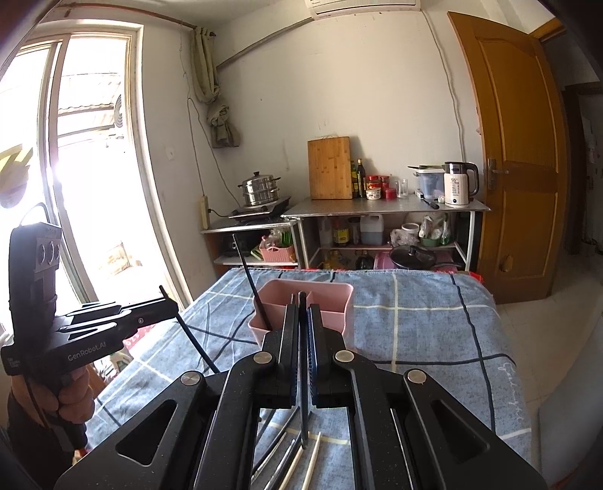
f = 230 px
z offset point (430, 76) from point (409, 363): 71 cm
farther from viewpoint point (136, 283) vs point (427, 216): point (136, 283)
distant one of point (207, 297), point (286, 226): point (286, 226)
point (389, 163) depth from viewpoint: 142 cm
Euclidean distance point (136, 283) to point (207, 297): 274 cm
